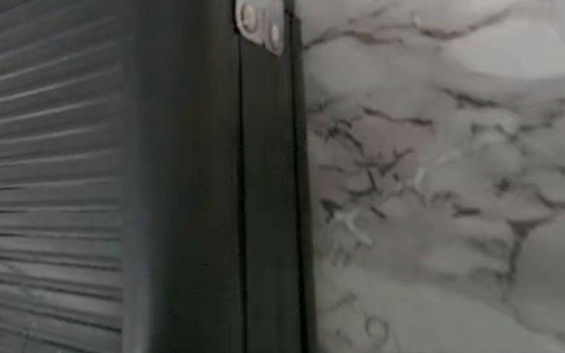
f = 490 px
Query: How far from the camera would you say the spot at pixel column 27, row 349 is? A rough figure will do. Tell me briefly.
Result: Around 10 centimetres.
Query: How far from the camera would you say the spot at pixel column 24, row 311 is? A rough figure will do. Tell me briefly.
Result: Around 10 centimetres.
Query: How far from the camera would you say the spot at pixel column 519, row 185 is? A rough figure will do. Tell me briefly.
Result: Around 11 centimetres.
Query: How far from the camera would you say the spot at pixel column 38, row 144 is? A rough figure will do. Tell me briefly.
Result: Around 10 centimetres.
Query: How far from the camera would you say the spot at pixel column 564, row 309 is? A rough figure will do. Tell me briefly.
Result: Around 11 centimetres.
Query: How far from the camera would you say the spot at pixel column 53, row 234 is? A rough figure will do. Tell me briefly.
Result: Around 10 centimetres.
